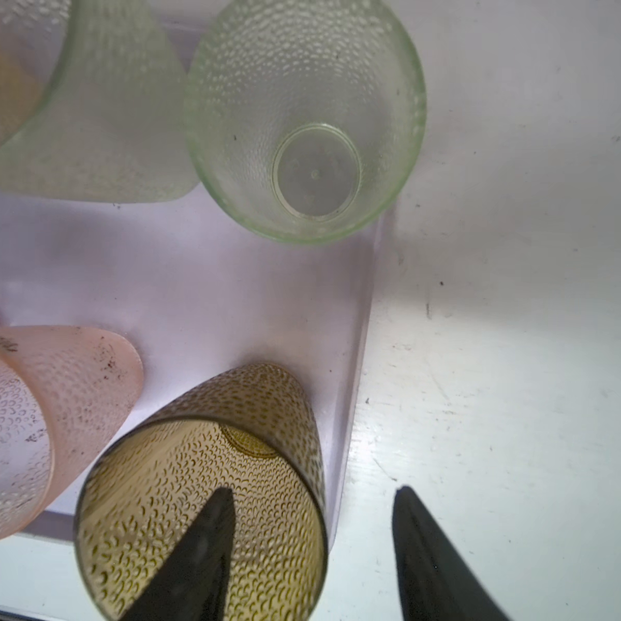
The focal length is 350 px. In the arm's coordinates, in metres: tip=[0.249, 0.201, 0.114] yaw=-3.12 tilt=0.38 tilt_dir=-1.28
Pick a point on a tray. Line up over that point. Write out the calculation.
Tray: at (218, 298)
Spot straight below the gripper: (312, 490)
Offset right in the image: about -0.060 m
Offset up in the image: about 0.043 m
Image right, in the arm's axes = (cos(yaw), sin(yaw)) = (cos(-3.12), sin(-3.12)) = (-1.000, -0.022)
Image up, in the arm's axes = (-sin(yaw), cos(yaw)) = (0.022, -1.000)
Move = offset right * image right + offset up * image up = -0.060 * (-1.000, -0.022) + 0.043 * (0.022, -1.000) = (0.061, -0.042) m
New position = tip + move = (0.249, 0.201) + (0.061, -0.042) = (0.310, 0.159) m
Length of the move = sqrt(0.061^2 + (-0.042)^2) = 0.074 m
Already lined up (within 0.02 m)? 0.074 >= 0.02, so no
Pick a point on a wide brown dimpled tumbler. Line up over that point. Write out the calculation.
Wide brown dimpled tumbler: at (159, 484)
Spot straight below the gripper: (312, 490)
Offset right in the image: about -0.061 m
Offset up in the image: about -0.018 m
Image right, in the arm's axes = (cos(yaw), sin(yaw)) = (cos(-3.12), sin(-3.12)) = (-1.000, -0.022)
Image up, in the arm's axes = (-sin(yaw), cos(yaw)) = (0.022, -1.000)
Move = offset right * image right + offset up * image up = -0.061 * (-1.000, -0.022) + (-0.018) * (0.022, -1.000) = (0.061, 0.019) m
New position = tip + move = (0.249, 0.201) + (0.061, 0.019) = (0.310, 0.220) m
Length of the move = sqrt(0.061^2 + 0.019^2) = 0.064 m
Already lined up (within 0.02 m)? 0.064 >= 0.02, so no
